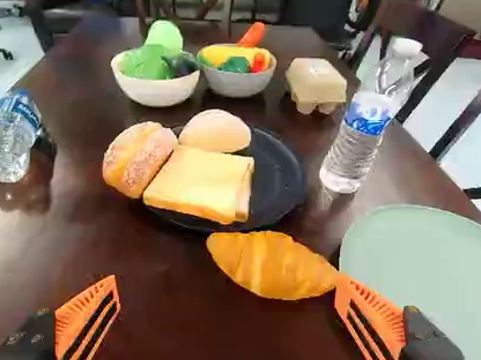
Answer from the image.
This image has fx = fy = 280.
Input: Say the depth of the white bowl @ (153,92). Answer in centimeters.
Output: That's 48.5 centimeters.
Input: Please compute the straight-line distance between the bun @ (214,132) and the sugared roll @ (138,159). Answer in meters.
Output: 0.129 meters or so.
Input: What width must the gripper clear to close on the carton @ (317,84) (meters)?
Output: Maybe 0.108 meters.
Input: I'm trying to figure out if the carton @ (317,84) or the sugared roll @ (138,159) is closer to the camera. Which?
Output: The sugared roll.
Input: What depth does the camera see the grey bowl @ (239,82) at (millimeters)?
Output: 528 millimeters or so.
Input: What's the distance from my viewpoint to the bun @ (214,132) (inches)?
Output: 15.7 inches.
